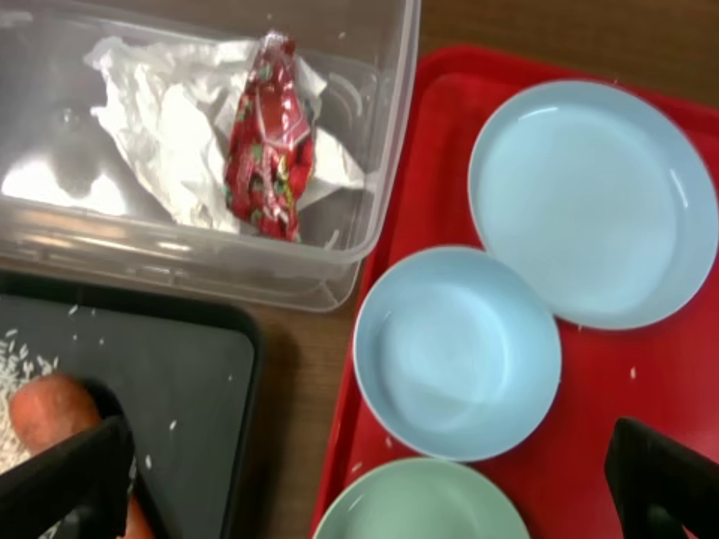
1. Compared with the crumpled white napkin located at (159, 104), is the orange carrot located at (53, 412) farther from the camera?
No.
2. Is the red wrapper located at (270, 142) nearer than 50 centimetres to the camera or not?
Yes.
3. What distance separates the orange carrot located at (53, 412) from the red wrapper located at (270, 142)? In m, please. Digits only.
0.20
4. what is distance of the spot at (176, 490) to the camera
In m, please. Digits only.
0.29
